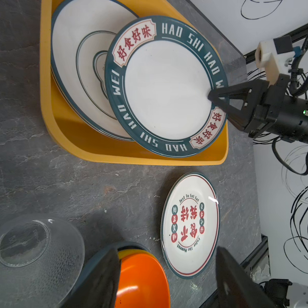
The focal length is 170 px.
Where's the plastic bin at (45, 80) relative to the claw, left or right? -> left
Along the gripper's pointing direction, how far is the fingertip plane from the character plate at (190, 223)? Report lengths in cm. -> 22.1 cm
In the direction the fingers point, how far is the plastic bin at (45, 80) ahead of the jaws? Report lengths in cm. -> 10.6 cm
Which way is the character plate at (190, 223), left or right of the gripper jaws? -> right
